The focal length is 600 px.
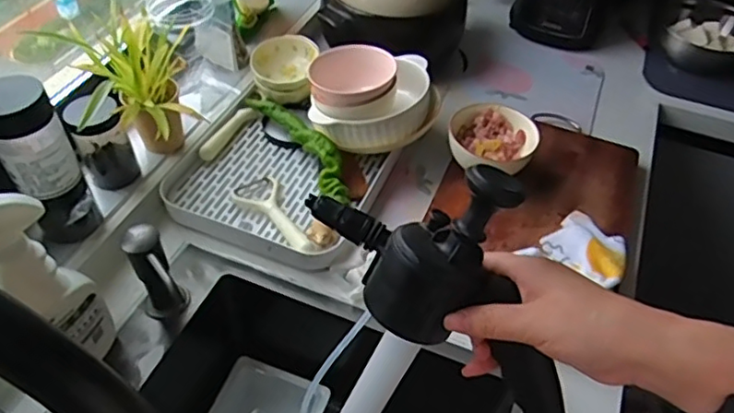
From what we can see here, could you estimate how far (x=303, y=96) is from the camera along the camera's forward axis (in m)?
0.856

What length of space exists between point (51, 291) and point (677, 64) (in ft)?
3.279

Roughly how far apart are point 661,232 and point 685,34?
47.8 centimetres

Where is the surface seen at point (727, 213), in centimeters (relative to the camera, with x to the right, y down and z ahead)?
(71.7, 1.4, 119.4)

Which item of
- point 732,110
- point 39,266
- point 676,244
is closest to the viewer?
point 39,266

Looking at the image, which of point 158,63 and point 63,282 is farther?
point 158,63

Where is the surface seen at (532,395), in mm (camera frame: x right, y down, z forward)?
(118, 135, 427)

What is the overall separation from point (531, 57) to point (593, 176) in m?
0.314

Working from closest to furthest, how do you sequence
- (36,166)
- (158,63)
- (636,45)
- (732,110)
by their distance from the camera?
(36,166)
(158,63)
(732,110)
(636,45)

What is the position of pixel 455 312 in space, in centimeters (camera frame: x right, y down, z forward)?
(5.9, 7.1, 39.8)

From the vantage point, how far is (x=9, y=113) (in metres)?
0.554

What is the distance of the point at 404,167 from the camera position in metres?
0.842

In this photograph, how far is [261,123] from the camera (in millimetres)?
861

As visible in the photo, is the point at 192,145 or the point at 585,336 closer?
the point at 585,336

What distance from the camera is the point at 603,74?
3.331 feet

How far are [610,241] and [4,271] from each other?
24.42 inches

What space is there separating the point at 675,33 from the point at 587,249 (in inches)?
20.85

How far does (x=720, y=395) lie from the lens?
339 mm

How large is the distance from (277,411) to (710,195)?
0.931 meters

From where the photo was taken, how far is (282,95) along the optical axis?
86.2cm

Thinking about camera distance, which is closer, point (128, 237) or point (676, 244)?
point (128, 237)

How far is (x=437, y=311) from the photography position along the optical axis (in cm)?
39.9

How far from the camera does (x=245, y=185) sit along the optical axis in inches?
30.43
